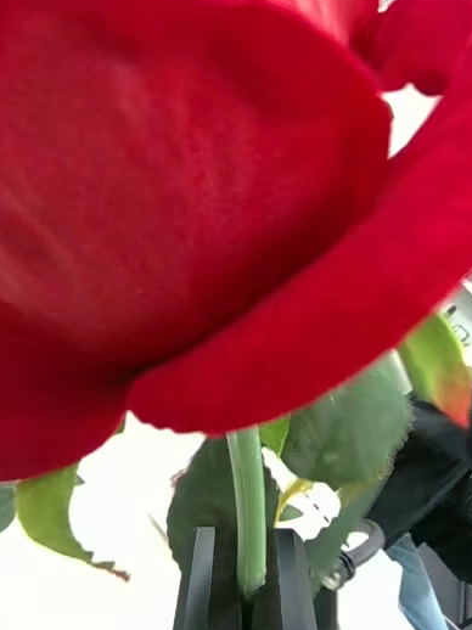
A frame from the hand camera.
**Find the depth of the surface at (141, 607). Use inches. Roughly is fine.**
21 inches

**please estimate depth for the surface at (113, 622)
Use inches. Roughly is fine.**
20 inches

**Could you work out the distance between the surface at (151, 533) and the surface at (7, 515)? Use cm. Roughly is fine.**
19 centimeters

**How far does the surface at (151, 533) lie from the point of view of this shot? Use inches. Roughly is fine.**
25 inches

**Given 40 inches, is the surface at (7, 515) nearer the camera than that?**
Yes

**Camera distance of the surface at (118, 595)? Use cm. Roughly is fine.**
53 centimeters

